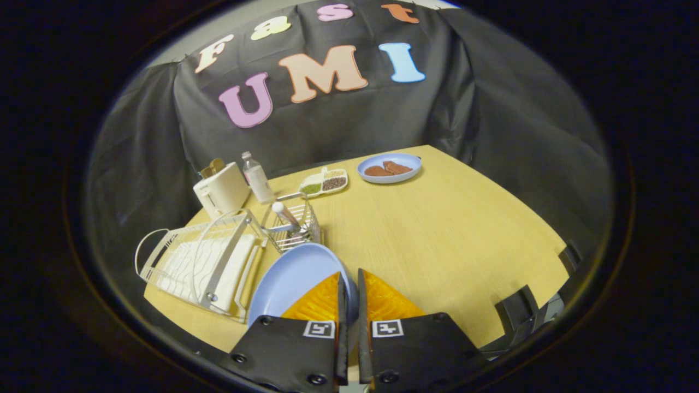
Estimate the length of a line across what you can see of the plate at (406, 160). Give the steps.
Real size: about 19.8 cm
Opposite edges: (357, 170), (421, 165)
Size in pixels = sqrt((421 - 357)^2 + (170 - 165)^2) = 64 px
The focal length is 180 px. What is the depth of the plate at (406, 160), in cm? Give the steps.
Distance = focal length * real size / size in pixels = 180 * 19.8 / 64 = 55.7 cm
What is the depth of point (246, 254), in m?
0.308
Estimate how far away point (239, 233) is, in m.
0.285
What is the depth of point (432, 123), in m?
0.679
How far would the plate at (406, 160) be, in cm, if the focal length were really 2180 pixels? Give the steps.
Distance = focal length * real size / size in pixels = 2180 * 19.8 / 64 = 674.4 cm
